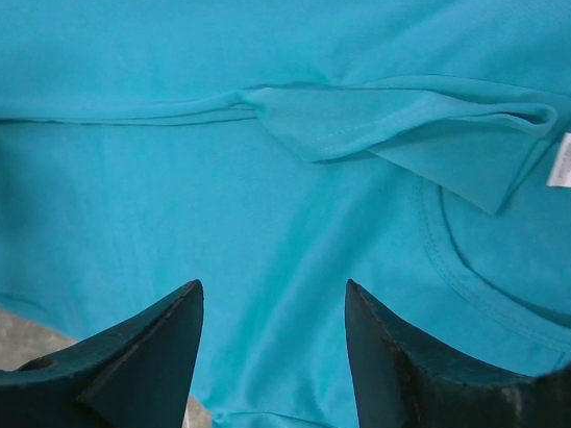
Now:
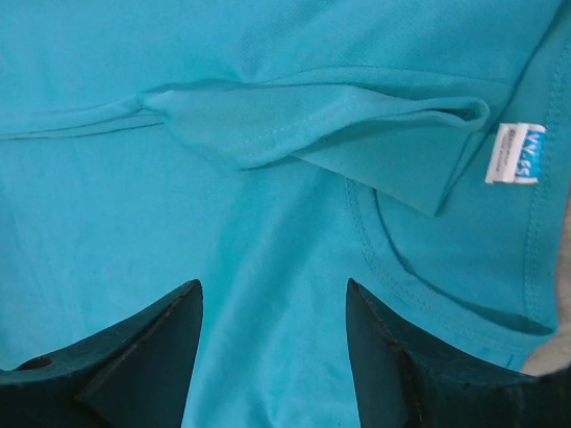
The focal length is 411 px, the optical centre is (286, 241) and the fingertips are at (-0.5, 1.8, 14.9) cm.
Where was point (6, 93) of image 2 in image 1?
[120, 85]
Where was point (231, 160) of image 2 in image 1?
[313, 151]
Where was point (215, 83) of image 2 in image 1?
[305, 85]
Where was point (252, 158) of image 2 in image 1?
[332, 150]
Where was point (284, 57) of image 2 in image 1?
[371, 65]
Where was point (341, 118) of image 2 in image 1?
[418, 117]
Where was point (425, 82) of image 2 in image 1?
[497, 92]
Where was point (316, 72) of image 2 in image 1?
[398, 78]
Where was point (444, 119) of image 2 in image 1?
[513, 121]
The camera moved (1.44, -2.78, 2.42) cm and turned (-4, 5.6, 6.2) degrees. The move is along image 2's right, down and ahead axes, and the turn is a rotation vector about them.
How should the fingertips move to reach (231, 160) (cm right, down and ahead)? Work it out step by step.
Match in image 1: (313, 151)
Lens distortion: small
With the camera's turn undone = (313, 151) rotated by (4, -5.6, -6.2) degrees = (261, 120)
Shift in y = 120 - 160 = -40 px
Pixels from centre = 120 - 241 = -121 px
Depth = (focal length · move down - pixels from centre · move ahead) / shift = (411 · (-2.78) - (-121) · 2.42) / (-40) = (-1142.58 - (-292.82)) / (-40) = -849.76 / (-40) = 21.2 cm
Right of the camera = (x - centre x) · depth / focal length = (231 - 286) · 21.2 / 411 = -2.8 cm
Down from the camera = (y - centre y) · depth / focal length = (160 - 241) · 21.2 / 411 = -4.2 cm
Offset = (right, down, depth) - fingertips = (-2.8, -4.2, 21.2) - (-0.5, 1.8, 14.9) = (-2.3, -6.0, 6.3) cm
Between the fingers? no
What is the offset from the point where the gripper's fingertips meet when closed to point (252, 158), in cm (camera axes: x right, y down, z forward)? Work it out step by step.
Match in image 1: (332, 150)
Lens distortion: small
With the camera's turn undone = (332, 150) rotated by (4, -5.6, -6.2) degrees = (280, 118)
Shift in y = 118 - 158 = -40 px
Pixels from centre = 118 - 241 = -123 px
Depth = (focal length · move down - pixels from centre · move ahead) / shift = (411 · (-2.78) - (-123) · 2.42) / (-40) = (-1142.58 - (-297.66)) / (-40) = -844.92 / (-40) = 21.1 cm
Right of the camera = (x - centre x) · depth / focal length = (252 - 286) · 21.1 / 411 = -1.7 cm
Down from the camera = (y - centre y) · depth / focal length = (158 - 241) · 21.1 / 411 = -4.3 cm
Offset = (right, down, depth) - fingertips = (-1.7, -4.3, 21.1) - (-0.5, 1.8, 14.9) = (-1.2, -6.1, 6.2) cm
Between the fingers? no
